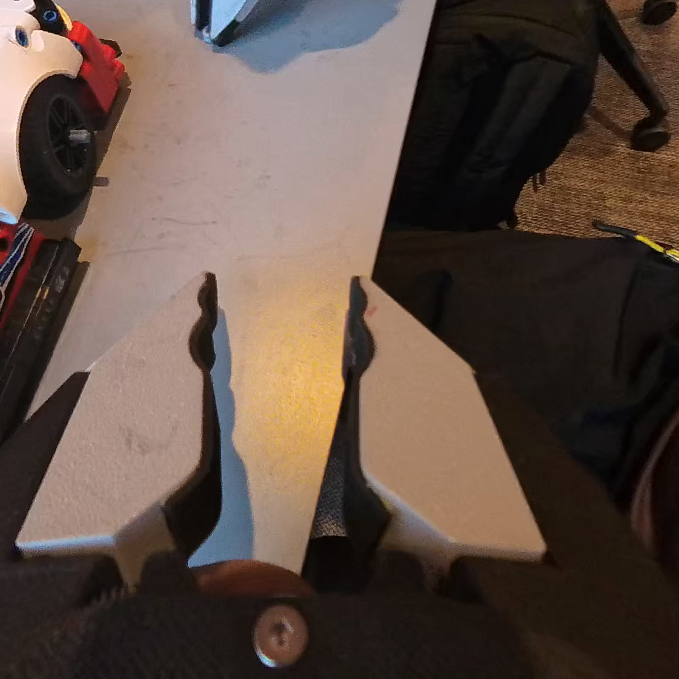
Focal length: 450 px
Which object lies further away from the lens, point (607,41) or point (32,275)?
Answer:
point (607,41)
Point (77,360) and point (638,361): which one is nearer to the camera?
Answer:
point (77,360)
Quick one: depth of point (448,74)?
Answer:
578 millimetres
